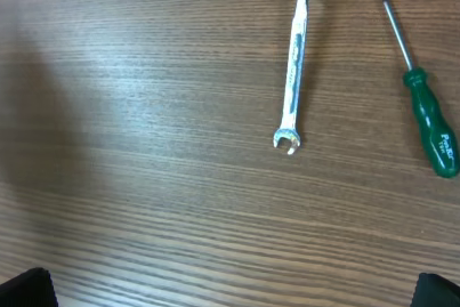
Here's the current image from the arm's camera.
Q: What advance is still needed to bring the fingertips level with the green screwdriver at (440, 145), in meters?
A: That'd be 0.143 meters.
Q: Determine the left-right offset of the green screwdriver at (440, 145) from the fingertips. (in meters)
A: 0.130 meters to the right, approximately.
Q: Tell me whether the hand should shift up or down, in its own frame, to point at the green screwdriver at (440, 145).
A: The gripper should go down.
